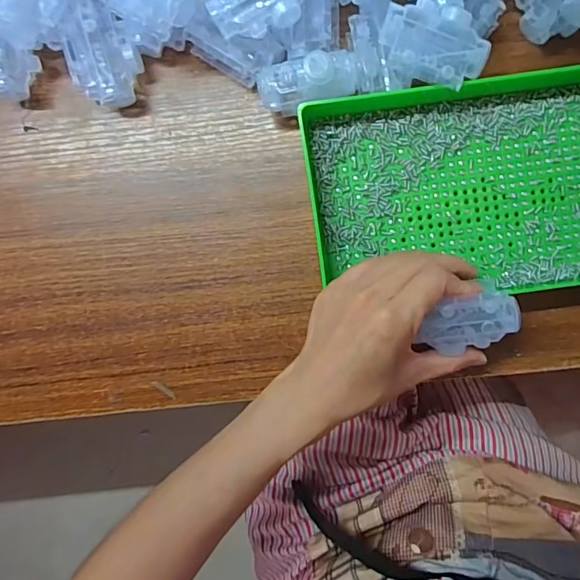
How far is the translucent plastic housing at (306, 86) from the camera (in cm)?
32.6
